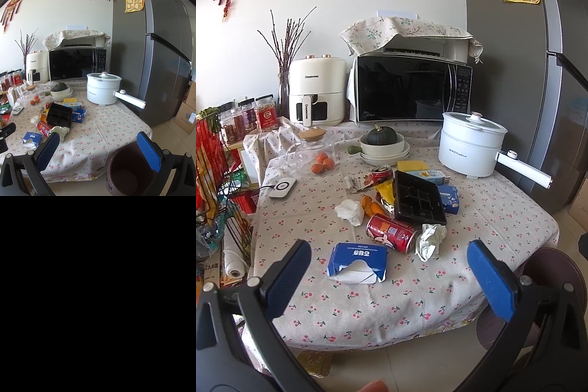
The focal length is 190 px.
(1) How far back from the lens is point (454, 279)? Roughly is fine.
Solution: 28 centimetres.
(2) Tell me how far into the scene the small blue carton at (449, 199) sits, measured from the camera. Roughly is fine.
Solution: 43 centimetres.
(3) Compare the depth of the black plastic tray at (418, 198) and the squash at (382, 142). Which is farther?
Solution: The squash.
